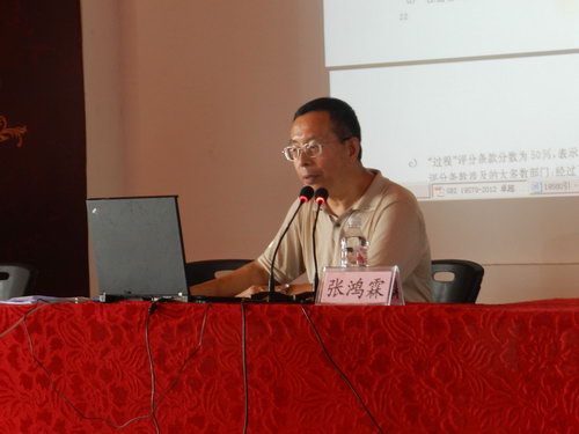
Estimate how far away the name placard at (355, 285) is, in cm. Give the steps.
Endpoints: (318, 287), (400, 286)
True size ~ 19.8 cm
Size in the image = sqrt((400 - 318)**2 + (287 - 286)**2) = 82 px
Focal length ~ 1920 px
Depth = focal length * true size / size in the image = 1920 * 19.8 / 82 = 463.6 cm
